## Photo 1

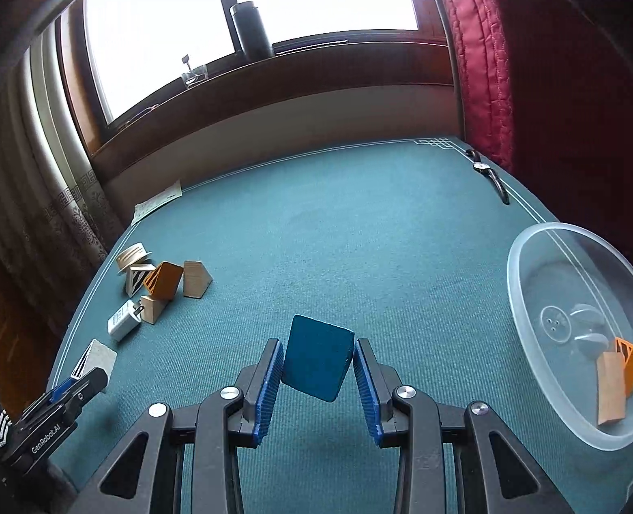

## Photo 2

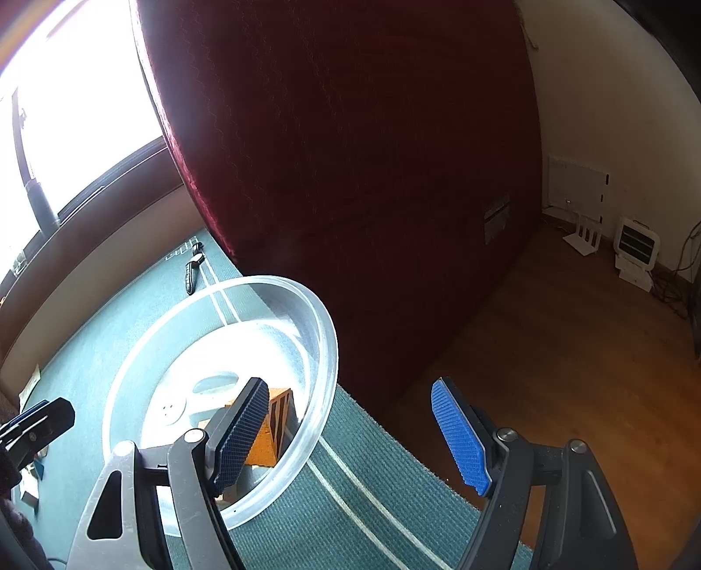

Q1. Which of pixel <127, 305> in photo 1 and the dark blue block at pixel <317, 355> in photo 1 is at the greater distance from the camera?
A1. pixel <127, 305> in photo 1

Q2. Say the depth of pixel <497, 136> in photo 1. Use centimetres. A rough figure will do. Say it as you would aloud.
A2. thirty-two centimetres

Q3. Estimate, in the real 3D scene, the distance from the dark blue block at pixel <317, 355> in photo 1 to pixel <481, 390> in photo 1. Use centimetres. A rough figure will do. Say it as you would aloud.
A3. twelve centimetres

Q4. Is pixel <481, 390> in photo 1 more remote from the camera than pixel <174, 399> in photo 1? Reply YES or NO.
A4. NO

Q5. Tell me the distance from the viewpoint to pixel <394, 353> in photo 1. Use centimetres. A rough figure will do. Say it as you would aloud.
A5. sixteen centimetres

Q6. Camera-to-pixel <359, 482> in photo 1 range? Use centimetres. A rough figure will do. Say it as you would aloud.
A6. ten centimetres

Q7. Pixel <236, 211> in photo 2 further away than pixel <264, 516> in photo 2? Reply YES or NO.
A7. YES

